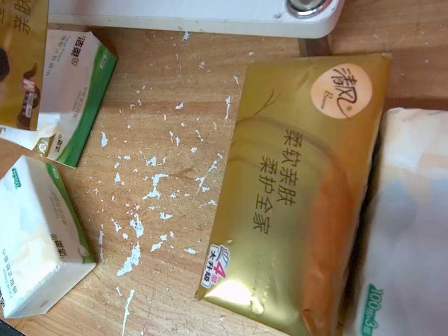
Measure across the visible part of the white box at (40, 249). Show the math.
Real size ≈ 15.2 cm
Edge pixels: (19, 159), (53, 304)
Size in the image = √((53 - 19)² + (304 - 159)²) = 149 px
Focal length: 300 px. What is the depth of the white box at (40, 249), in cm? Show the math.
Distance from the camera = focal length · real size / size in the image = 300 · 15.2 / 149 = 30.6 cm
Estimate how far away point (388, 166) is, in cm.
16.8
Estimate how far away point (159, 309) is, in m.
0.28
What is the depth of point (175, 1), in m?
0.25
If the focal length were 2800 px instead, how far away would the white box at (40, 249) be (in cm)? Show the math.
Distance from the camera = focal length · real size / size in the image = 2800 · 15.2 / 149 = 285.6 cm
